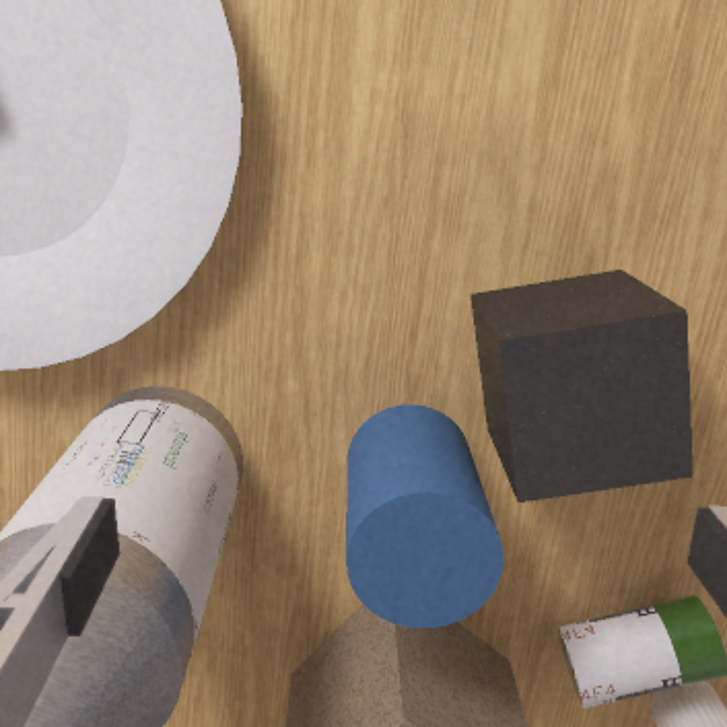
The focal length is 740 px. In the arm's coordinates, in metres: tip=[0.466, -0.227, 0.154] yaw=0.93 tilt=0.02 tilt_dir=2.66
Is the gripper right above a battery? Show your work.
Battery: at (643, 651)
Spot straight below the gripper: (371, 269)
Error right in the picture ≈ 0.116 m
Error up in the picture ≈ -0.152 m
Picture right, in the arm's axes = (cos(yaw), sin(yaw)) = (cos(0.93), sin(0.93)) = (0.598, 0.802)
Picture up, in the arm's axes = (-sin(yaw), cos(yaw)) = (-0.802, 0.598)
Move = error right × picture right + error up × picture up = 0.116 × (0.598, 0.802) + (-0.152) × (-0.802, 0.598) = (0.191, 0.002) m
Goal = tip + move = (0.466, -0.227) + (0.191, 0.002) = (0.657, -0.225) m
Length of the move = √(0.191² + 0.002²) = 0.191 m
Lined up (within 0.02 m)? 0.191 ≥ 0.02, so no
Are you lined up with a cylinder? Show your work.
Cylinder: at (419, 520)
Spot straight below the gripper: (371, 269)
Error right in the picture ≈ 0.015 m
Error up in the picture ≈ -0.066 m
Picture right, in the arm's axes = (cos(yaw), sin(yaw)) = (cos(0.93), sin(0.93)) = (0.598, 0.802)
Picture up, in the arm's axes = (-sin(yaw), cos(yaw)) = (-0.802, 0.598)
Move = error right × picture right + error up × picture up = 0.015 × (0.598, 0.802) + (-0.066) × (-0.802, 0.598) = (0.062, -0.027) m
Goal = tip + move = (0.466, -0.227) + (0.062, -0.027) = (0.528, -0.254) m
Length of the move = √(0.062² + (-0.027)²) = 0.068 m
Lined up (within 0.02 m)? 0.068 ≥ 0.02, so no
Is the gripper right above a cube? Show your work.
Cube: at (585, 384)
Spot straight below the gripper: (371, 269)
Error right in the picture ≈ 0.068 m
Error up in the picture ≈ -0.023 m
Picture right, in the arm's axes = (cos(yaw), sin(yaw)) = (cos(0.93), sin(0.93)) = (0.598, 0.802)
Picture up, in the arm's axes = (-sin(yaw), cos(yaw)) = (-0.802, 0.598)
Move = error right × picture right + error up × picture up = 0.068 × (0.598, 0.802) + (-0.023) × (-0.802, 0.598) = (0.059, 0.041) m
Goal = tip + move = (0.466, -0.227) + (0.059, 0.041) = (0.525, -0.186) m
Length of the move = √(0.059² + 0.041²) = 0.072 m
Lined up (within 0.02 m)? 0.072 ≥ 0.02, so no
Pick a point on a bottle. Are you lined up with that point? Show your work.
Bottle: at (159, 567)
Spot straight below the gripper: (371, 269)
Error right in the picture ≈ -0.060 m
Error up in the picture ≈ -0.062 m
Picture right, in the arm's axes = (cos(yaw), sin(yaw)) = (cos(0.93), sin(0.93)) = (0.598, 0.802)
Picture up, in the arm's axes = (-sin(yaw), cos(yaw)) = (-0.802, 0.598)
Move = error right × picture right + error up × picture up = -0.060 × (0.598, 0.802) + (-0.062) × (-0.802, 0.598) = (0.014, -0.085) m
Goal = tip + move = (0.466, -0.227) + (0.014, -0.085) = (0.480, -0.312) m
Length of the move = √(0.014² + (-0.085)²) = 0.086 m
Lined up (within 0.02 m)? 0.086 ≥ 0.02, so no
